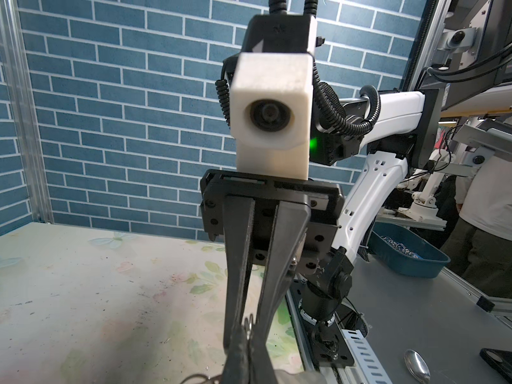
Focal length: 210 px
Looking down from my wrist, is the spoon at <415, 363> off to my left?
no
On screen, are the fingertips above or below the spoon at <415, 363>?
The fingertips appear above the spoon at <415, 363> in the camera image.
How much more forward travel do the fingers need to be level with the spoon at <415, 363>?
Along where the gripper points, the separation between its tips and the spoon at <415, 363> is 14.6 cm.
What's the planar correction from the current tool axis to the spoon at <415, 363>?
To center the spoon at <415, 363> on the tool axis, the gripper moves 28.1 cm right and 29.3 cm down.
